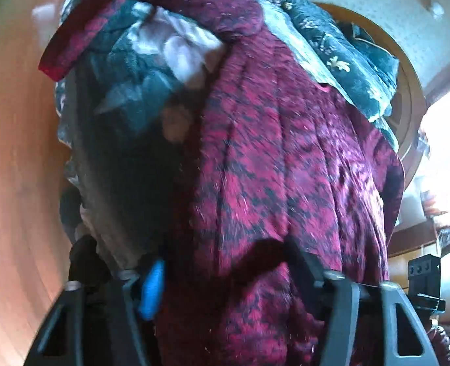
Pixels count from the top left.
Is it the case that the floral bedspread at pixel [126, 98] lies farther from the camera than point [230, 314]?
yep
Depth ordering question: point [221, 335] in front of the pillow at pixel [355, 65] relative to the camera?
yep
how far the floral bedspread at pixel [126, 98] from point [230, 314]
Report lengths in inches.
Around 6.3 in.
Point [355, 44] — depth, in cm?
Looks like 100.6 cm.
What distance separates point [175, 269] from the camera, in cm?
9.2 cm, roughly.
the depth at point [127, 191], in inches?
Roughly 4.9 in.
